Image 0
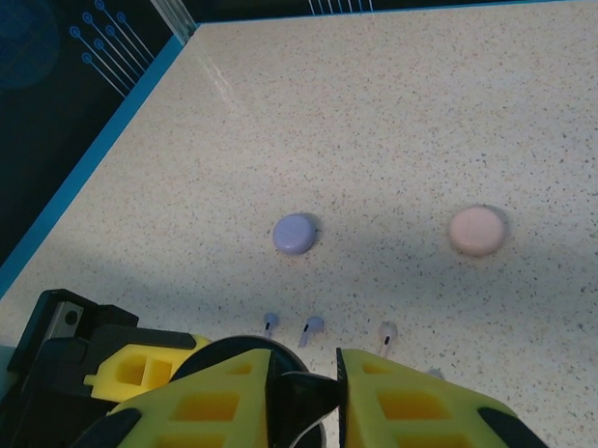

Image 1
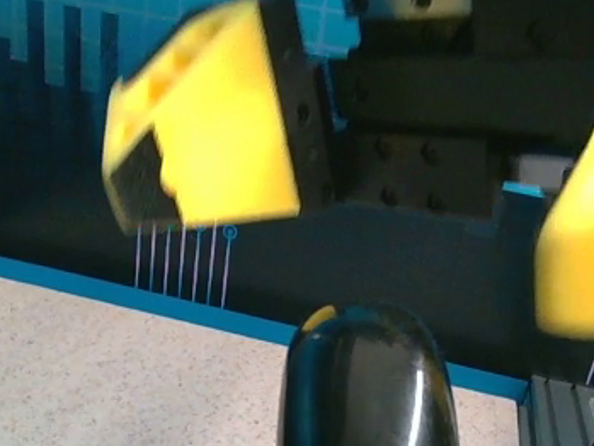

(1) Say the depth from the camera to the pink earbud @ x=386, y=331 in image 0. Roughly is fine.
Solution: 35 centimeters
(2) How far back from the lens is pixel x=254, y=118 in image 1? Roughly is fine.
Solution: 17 centimeters
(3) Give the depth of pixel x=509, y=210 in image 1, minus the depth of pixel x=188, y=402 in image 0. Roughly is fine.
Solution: 60 centimeters
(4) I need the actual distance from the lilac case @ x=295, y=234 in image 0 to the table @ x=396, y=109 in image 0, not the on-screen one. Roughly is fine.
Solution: 21 centimeters
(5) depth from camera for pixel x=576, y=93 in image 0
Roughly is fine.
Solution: 40 centimeters
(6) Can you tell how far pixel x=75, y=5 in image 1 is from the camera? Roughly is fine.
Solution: 74 centimeters
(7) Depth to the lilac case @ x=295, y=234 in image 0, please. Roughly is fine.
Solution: 42 centimeters
